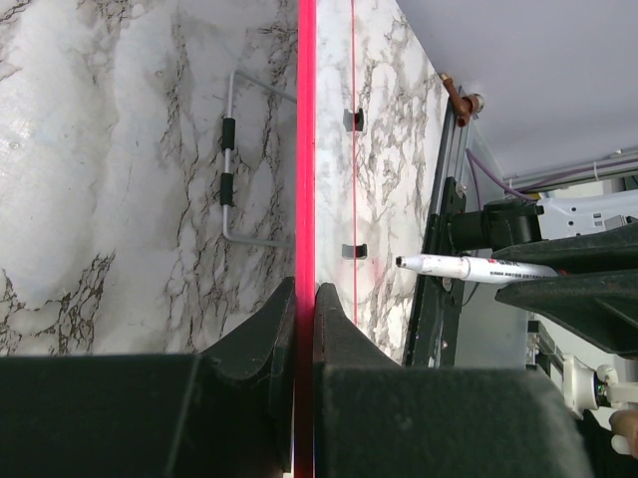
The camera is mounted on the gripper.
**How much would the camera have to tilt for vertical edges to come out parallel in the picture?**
roughly 41 degrees

